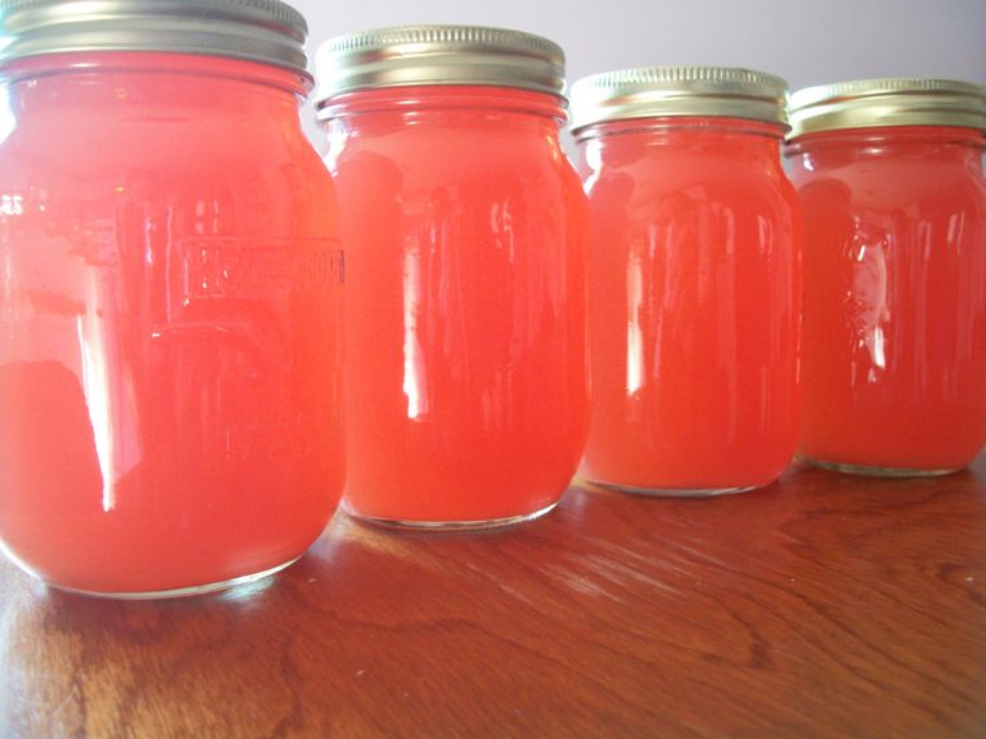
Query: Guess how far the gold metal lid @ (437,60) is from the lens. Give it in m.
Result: About 0.43 m.
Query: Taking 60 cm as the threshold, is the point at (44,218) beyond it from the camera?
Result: Nope.
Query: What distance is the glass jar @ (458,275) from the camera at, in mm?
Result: About 434 mm.
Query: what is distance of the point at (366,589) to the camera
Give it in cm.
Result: About 40 cm.
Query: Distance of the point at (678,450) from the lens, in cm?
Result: About 48 cm.
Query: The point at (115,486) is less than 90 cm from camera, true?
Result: Yep.
